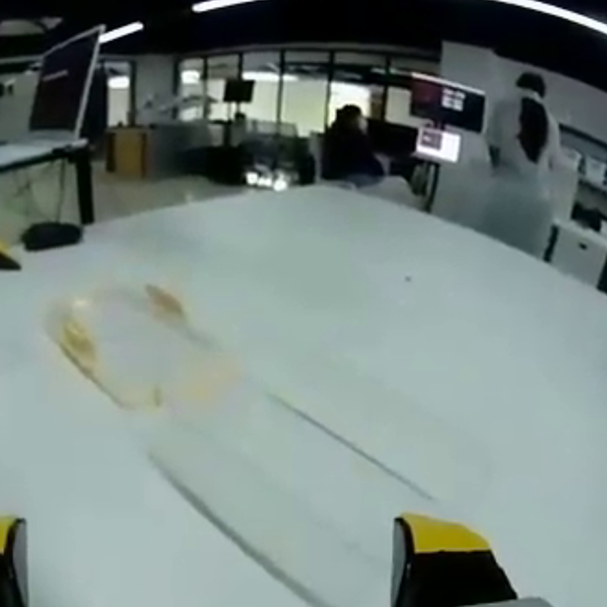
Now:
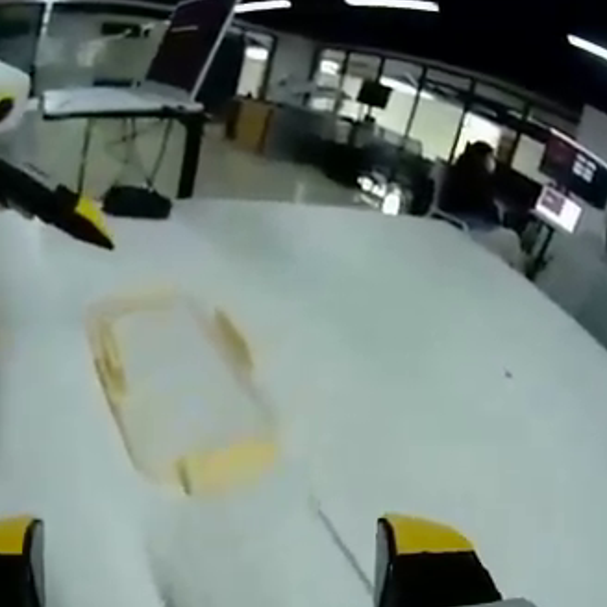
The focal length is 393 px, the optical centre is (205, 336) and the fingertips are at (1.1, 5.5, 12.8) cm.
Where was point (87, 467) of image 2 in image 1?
[79, 414]
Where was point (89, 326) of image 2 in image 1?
[47, 326]
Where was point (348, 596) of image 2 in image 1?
[328, 452]
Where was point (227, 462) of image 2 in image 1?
[189, 384]
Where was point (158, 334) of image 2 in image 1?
[105, 316]
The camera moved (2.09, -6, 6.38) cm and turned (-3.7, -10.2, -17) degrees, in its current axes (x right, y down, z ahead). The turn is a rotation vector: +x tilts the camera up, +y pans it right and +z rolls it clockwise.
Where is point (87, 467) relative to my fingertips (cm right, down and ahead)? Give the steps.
In image 1: (79, 414)
Lens distortion: noticeable, but triangulation still works here
Without the rotation = (79, 414) rotated by (3.7, 10.2, 17) degrees = (140, 357)
Parallax in y = 357 - 467 = -110 px
Pixels from centre = 357 - 336 = 21 px
Depth = (focal length * move down - pixels from centre * move ahead) / parallax = (393 * (-6) - 21 * 6.38) / (-110) = (-2358 - 133.98) / (-110) = -2491.98 / (-110) = 22.7 cm
Right of the camera: about -7.3 cm
Down from the camera: about 8.1 cm
Offset = (right, down, depth) - fingertips = (-7.3, 8.1, 22.7) - (1.1, 5.5, 12.8) = (-8.4, 2.6, 9.9) cm
Is that point where the fingertips would close? no
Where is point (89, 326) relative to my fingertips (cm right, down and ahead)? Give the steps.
In image 1: (47, 326)
Lens distortion: small
Without the rotation = (47, 326) rotated by (3.7, 10.2, 17) degrees = (135, 268)
Parallax in y = 268 - 326 = -58 px
Pixels from centre = 268 - 336 = -68 px
Depth = (focal length * move down - pixels from centre * move ahead) / parallax = (393 * (-6) - (-68) * 6.38) / (-58) = (-2358 - (-433.84)) / (-58) = -1924.16 / (-58) = 33.2 cm
Right of the camera: about -10.1 cm
Down from the camera: about -0.9 cm
Offset = (right, down, depth) - fingertips = (-10.1, -0.9, 33.2) - (1.1, 5.5, 12.8) = (-11.2, -6.4, 20.4) cm
Is that point where the fingertips would close? no
